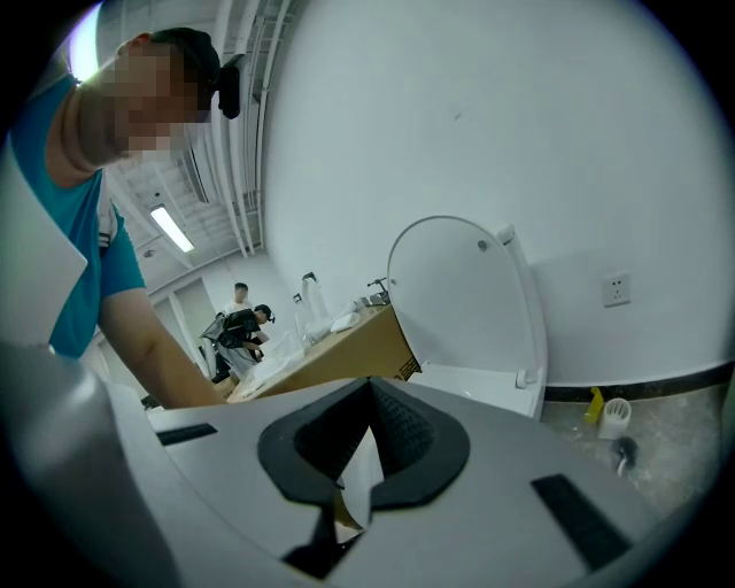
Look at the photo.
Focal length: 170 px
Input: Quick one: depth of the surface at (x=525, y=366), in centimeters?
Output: 27.0 cm
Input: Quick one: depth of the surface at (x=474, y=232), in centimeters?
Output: 28.6 cm
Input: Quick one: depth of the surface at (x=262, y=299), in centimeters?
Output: 311.8 cm
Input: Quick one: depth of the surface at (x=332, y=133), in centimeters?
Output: 69.6 cm
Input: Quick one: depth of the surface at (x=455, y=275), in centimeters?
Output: 35.0 cm
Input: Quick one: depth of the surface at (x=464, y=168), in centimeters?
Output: 40.4 cm
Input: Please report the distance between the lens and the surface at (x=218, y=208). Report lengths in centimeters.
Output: 202.2 cm
